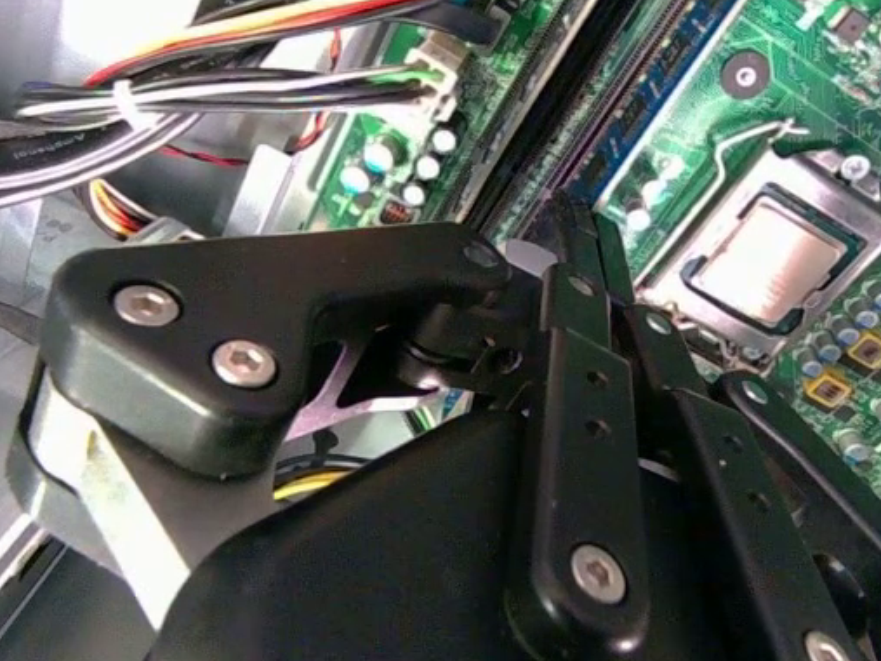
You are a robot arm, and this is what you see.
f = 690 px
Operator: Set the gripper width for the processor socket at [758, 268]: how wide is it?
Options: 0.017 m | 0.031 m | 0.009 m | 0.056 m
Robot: 0.056 m
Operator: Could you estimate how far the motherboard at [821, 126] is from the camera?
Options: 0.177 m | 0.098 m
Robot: 0.177 m
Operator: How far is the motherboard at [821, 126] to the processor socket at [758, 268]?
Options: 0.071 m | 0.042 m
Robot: 0.042 m
